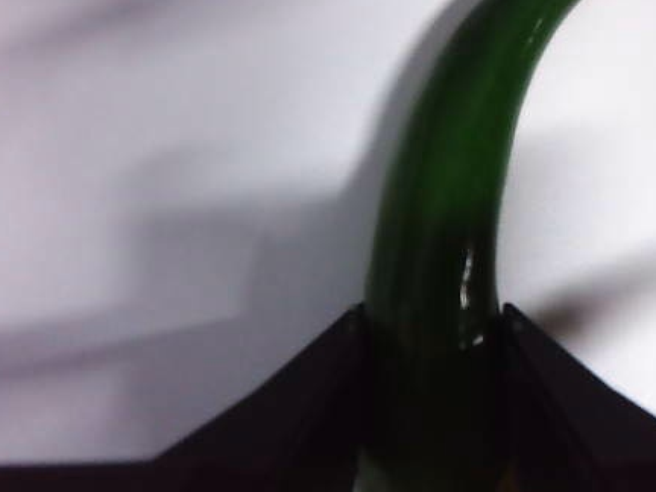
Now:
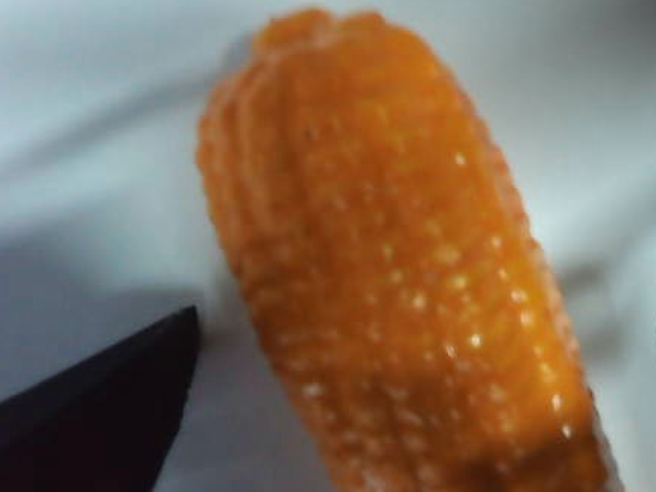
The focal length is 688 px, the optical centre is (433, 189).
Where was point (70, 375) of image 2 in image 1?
on the gripper
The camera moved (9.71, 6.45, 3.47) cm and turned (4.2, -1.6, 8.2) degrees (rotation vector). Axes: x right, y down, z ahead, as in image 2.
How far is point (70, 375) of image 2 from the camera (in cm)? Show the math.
Same point in image 1: it moves with the camera, so can't triangulate
Estimated depth ≈ 10.0 cm
